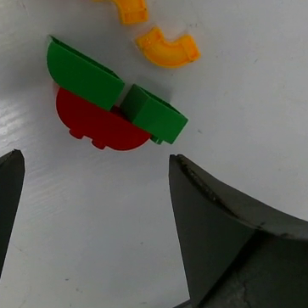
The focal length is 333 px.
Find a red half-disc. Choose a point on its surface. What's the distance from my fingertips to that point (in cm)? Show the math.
Where the fingertips would meet: pixel (94, 158), depth ≈ 14.9 cm
Red half-disc: pixel (101, 126), depth ≈ 19.3 cm
Ahead = object depth − fingertip depth = 19.3 − 14.9 = 4.4 cm
Right of the fingertips ≈ 0.2 cm
Down from the fingertips ≈ -1.4 cm
Total distance = √(ahead² + right² + down²) = √(4.4² + 0.2² + (-1.4)²) = 4.6 cm
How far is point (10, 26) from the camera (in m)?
0.192
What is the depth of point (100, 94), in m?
0.184
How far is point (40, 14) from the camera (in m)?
0.193
